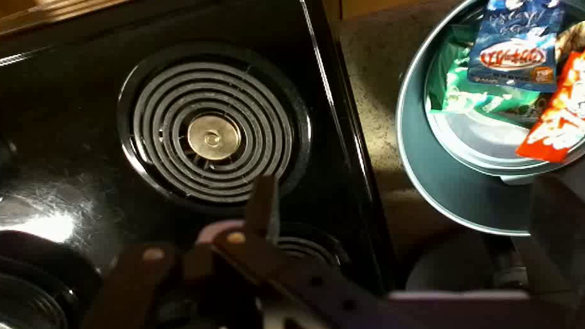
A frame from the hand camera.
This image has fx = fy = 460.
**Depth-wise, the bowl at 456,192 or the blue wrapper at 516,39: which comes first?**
the blue wrapper

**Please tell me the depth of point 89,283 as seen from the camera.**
27 inches

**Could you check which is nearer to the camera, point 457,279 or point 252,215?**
point 252,215

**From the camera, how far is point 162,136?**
22 inches

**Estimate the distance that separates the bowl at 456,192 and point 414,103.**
5 inches

